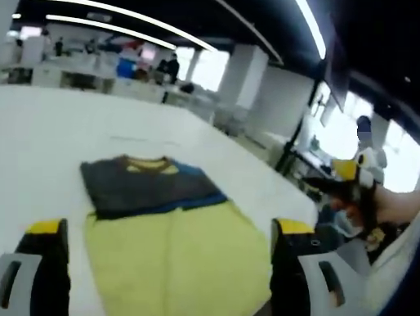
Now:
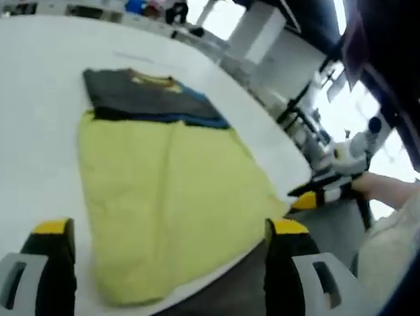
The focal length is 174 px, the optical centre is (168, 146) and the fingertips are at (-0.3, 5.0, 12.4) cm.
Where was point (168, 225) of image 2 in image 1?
[175, 312]
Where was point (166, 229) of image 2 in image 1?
out of view
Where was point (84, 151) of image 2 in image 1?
[92, 254]
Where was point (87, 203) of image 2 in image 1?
[102, 300]
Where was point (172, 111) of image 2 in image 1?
[169, 199]
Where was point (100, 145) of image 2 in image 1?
[106, 246]
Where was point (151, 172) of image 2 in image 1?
[155, 266]
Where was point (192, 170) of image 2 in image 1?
[193, 256]
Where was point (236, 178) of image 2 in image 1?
[237, 253]
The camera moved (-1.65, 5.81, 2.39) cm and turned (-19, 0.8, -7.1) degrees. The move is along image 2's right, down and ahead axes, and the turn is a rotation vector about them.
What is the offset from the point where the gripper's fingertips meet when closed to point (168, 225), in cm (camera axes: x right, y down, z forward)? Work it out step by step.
In image 1: (175, 312)
Lens distortion: too large to triangulate
Depth ≈ 17.7 cm
Right of the camera ≈ 0.0 cm
Down from the camera ≈ 8.6 cm
From the fingertips = (right, down, depth) − fingertips = (0.0, 8.6, 17.7) − (-0.3, 5.0, 12.4) = (0.3, 3.6, 5.3) cm
Would closing now pinch that exact spot? no
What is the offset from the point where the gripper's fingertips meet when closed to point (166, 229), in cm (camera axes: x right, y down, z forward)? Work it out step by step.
In image 1: out of view, so can't triangulate
Depth ≈ 17.2 cm
Right of the camera ≈ -0.3 cm
Down from the camera ≈ 8.9 cm
From the fingertips = (right, down, depth) − fingertips = (-0.3, 8.9, 17.2) − (-0.3, 5.0, 12.4) = (0.0, 3.9, 4.8) cm
Would closing now pinch that exact spot? no
